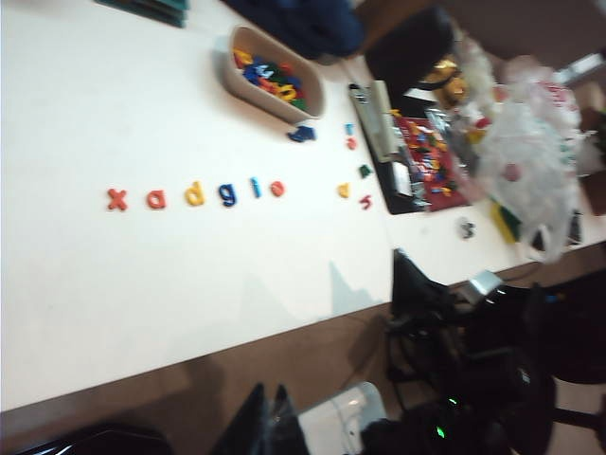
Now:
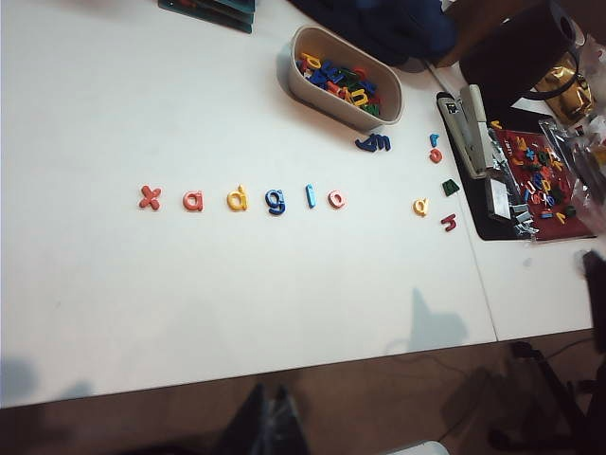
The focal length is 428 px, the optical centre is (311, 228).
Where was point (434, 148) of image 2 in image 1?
[350, 136]
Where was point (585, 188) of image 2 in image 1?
[463, 165]
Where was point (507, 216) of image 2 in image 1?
[408, 193]
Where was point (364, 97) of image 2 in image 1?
[292, 92]
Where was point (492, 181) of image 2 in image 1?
[396, 164]
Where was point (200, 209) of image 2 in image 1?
[163, 207]
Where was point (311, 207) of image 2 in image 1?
[257, 197]
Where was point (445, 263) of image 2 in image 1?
[365, 237]
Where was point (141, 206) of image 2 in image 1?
[110, 207]
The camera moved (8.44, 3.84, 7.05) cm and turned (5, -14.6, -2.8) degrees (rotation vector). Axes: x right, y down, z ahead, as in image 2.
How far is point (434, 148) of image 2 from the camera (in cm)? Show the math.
Same point in image 1: (350, 136)
Lens distortion: small
With the camera's turn undone = (350, 136) rotated by (-5, 14.6, 2.8) degrees = (468, 175)
Parallax in x = 468 - 434 = 34 px
Pixels from centre = 468 - 311 = 157 px
Depth = (focal length * move right - pixels from centre * move ahead) / parallax = (428 * 8.44 - 157 * 7.05) / 34 = (3612.32 - 1106.85) / 34 = 2505.47 / 34 = 73.7 cm
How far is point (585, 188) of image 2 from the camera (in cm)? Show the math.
Same point in image 1: (463, 165)
Lens distortion: small
With the camera's turn undone = (463, 165) rotated by (-5, 14.6, 2.8) degrees = (602, 208)
Parallax in y = 208 - 188 = 20 px
Pixels from centre = 208 - 228 = -20 px
Depth = (focal length * move down - pixels from centre * move ahead) / parallax = (428 * 3.84 - (-20) * 7.05) / 20 = (1643.52 - (-141)) / 20 = 1784.52 / 20 = 89.2 cm
